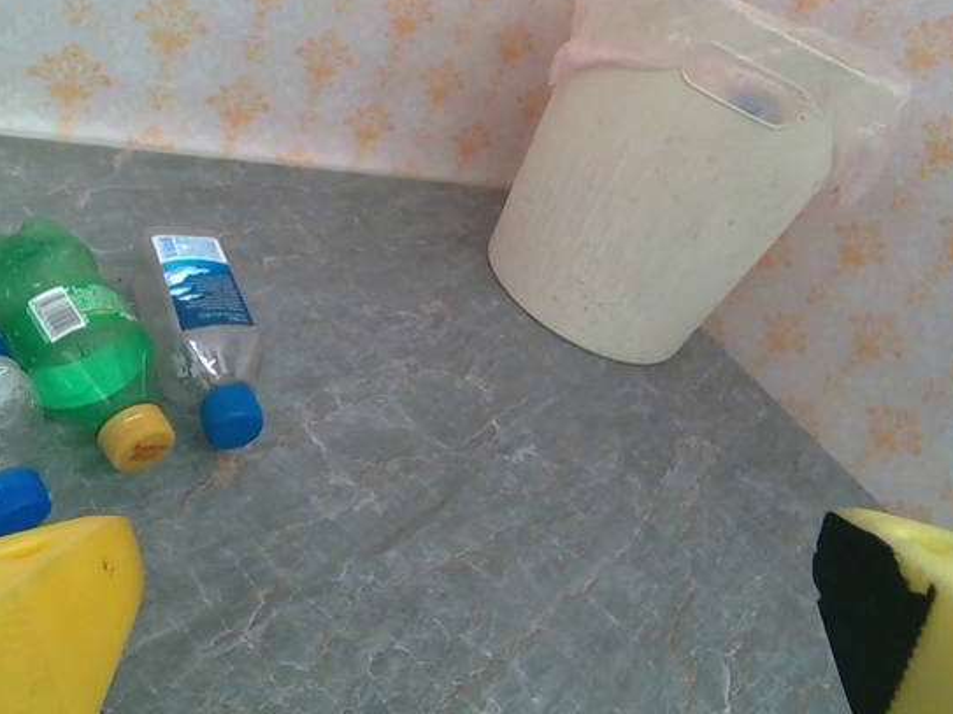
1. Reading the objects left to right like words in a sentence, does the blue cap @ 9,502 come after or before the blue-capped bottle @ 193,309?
before
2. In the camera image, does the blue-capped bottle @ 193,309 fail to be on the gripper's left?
no
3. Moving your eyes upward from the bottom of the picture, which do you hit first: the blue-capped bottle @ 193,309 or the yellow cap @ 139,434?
the yellow cap
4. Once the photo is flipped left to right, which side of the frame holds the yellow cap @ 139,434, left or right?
right
